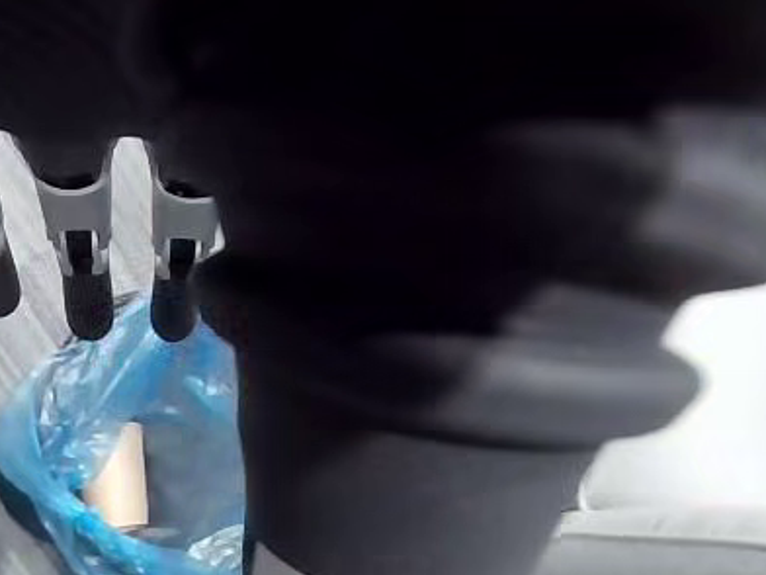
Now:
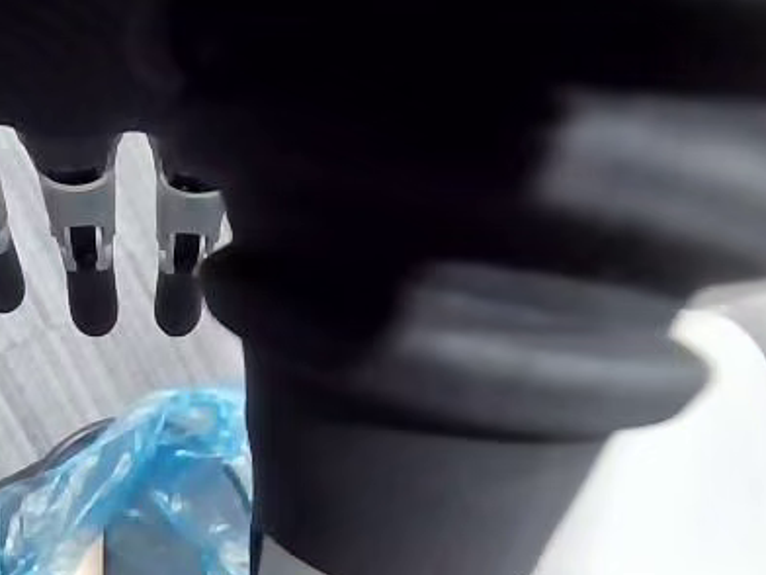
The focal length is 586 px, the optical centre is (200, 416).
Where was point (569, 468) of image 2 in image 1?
on the gripper
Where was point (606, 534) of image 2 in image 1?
hidden
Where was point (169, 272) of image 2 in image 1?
on the gripper
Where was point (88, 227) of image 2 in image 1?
on the gripper
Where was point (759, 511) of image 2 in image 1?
out of view
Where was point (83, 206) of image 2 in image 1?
on the gripper
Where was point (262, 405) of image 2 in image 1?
on the gripper
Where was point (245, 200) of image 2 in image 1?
on the gripper
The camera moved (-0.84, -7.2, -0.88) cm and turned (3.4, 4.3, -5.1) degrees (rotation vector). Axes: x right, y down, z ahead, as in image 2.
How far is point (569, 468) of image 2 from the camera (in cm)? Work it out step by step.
Same point in image 1: it moves with the camera, so can't triangulate
Estimated depth ~ 5.5 cm
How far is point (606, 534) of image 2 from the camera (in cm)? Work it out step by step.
Same point in image 1: hidden, so can't triangulate
Estimated depth ~ 56.4 cm
